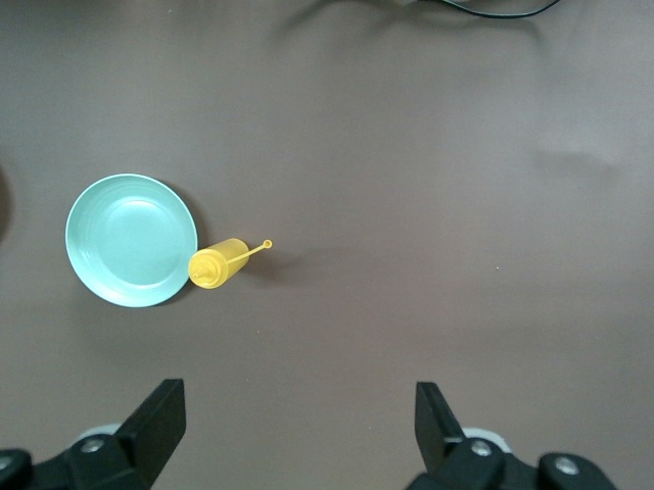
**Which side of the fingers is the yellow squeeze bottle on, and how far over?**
left 0.118 metres

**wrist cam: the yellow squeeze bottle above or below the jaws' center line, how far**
up 0.005 metres

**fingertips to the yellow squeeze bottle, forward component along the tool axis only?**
0.294 metres

